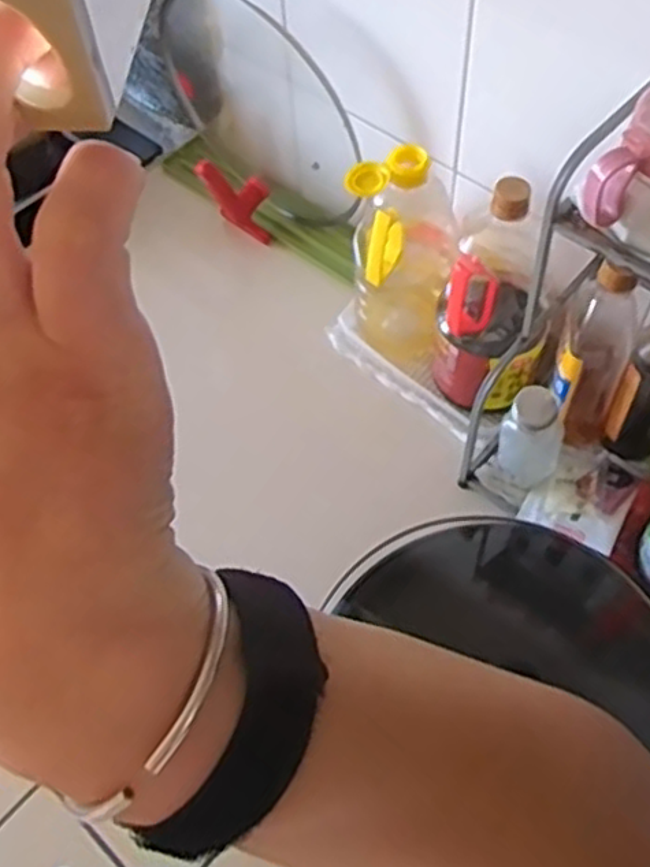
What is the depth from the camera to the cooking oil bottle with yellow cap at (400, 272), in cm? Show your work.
Edge pixels: (394, 147), (411, 373)
Physical size across the view: about 25.2 cm
Apparent size = sqrt((411 - 394)^2 + (373 - 147)^2) = 227 px
Focal length: about 840 px
Depth = focal length * physical size / apparent size = 840 * 25.2 / 227 = 93.3 cm
